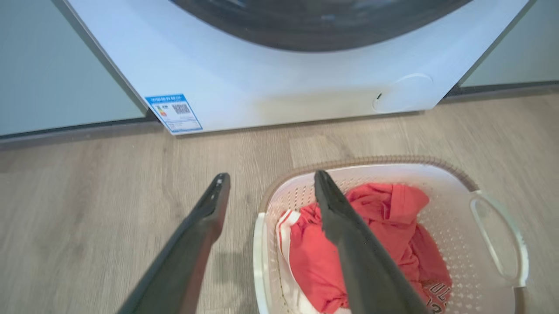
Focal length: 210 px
The depth of the washing machine at (280,82) is 36cm.
The camera's distance to the surface at (365,65) comes out to 35cm.
The surface at (159,81) and the surface at (482,255) differ in depth, and the closer of them is the surface at (482,255).
As for the surface at (305,213) and the surface at (398,29), the farther away is the surface at (305,213).
The depth of the surface at (380,158) is 30cm.
A string stretched from the washing machine at (280,82) to the surface at (365,65) would measure 14cm.
